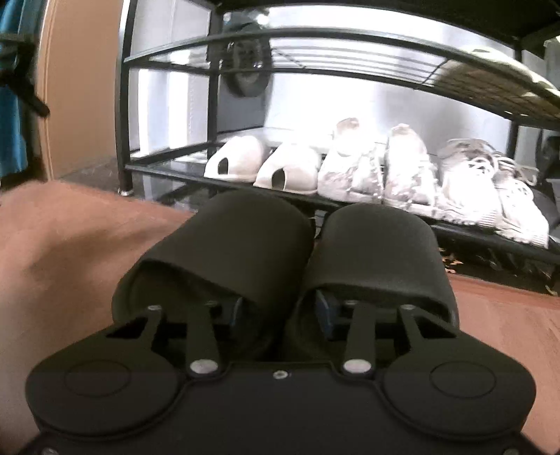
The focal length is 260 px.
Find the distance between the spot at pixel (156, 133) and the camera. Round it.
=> 79 centimetres.
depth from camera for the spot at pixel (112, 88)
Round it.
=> 64 centimetres.
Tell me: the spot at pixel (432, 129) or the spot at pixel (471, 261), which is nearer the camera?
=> The spot at pixel (471, 261).
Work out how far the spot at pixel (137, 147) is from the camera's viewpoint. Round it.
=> 86 centimetres.
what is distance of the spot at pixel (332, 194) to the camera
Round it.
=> 31 centimetres.
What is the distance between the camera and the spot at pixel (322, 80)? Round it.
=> 151 centimetres.
